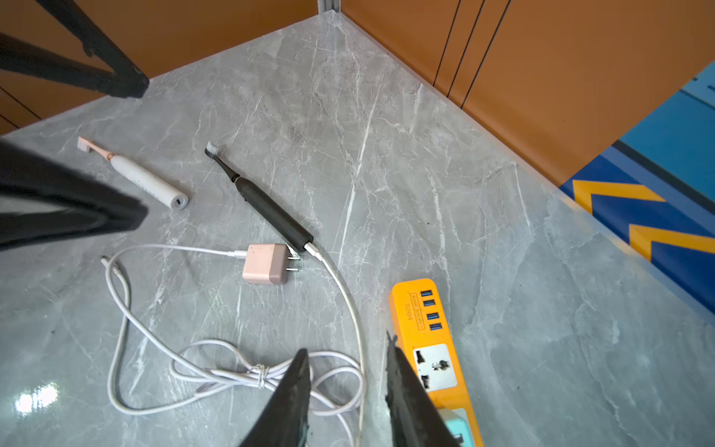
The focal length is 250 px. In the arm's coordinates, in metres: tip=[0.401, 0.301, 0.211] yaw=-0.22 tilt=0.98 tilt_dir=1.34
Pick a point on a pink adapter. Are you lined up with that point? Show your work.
Pink adapter: pixel (263, 263)
Spot straight below the gripper: (349, 367)
Gap right in the image ≈ -0.098 m
Gap up in the image ≈ 0.096 m
Image right, in the arm's axes = (cos(yaw), sin(yaw)) = (cos(-0.22), sin(-0.22)) = (0.976, -0.218)
Image up, in the arm's axes = (-sin(yaw), cos(yaw)) = (0.218, 0.976)
Move = gap right × image right + gap up × image up = -0.098 × (0.976, -0.218) + 0.096 × (0.218, 0.976) = (-0.075, 0.115) m
Goal = tip + move = (0.401, 0.301) + (-0.075, 0.115) = (0.326, 0.416) m
Length of the move = √((-0.075)² + 0.115²) = 0.137 m
Lined up (within 0.02 m)? 0.137 ≥ 0.02, so no
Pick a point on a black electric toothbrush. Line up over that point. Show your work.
Black electric toothbrush: pixel (270, 213)
Spot straight below the gripper: (349, 367)
Gap right in the image ≈ -0.102 m
Gap up in the image ≈ 0.161 m
Image right, in the arm's axes = (cos(yaw), sin(yaw)) = (cos(-0.22), sin(-0.22)) = (0.976, -0.218)
Image up, in the arm's axes = (-sin(yaw), cos(yaw)) = (0.218, 0.976)
Move = gap right × image right + gap up × image up = -0.102 × (0.976, -0.218) + 0.161 × (0.218, 0.976) = (-0.064, 0.179) m
Goal = tip + move = (0.401, 0.301) + (-0.064, 0.179) = (0.337, 0.480) m
Length of the move = √((-0.064)² + 0.179²) = 0.190 m
Lined up to begin with (within 0.02 m)? 0.190 ≥ 0.02, so no
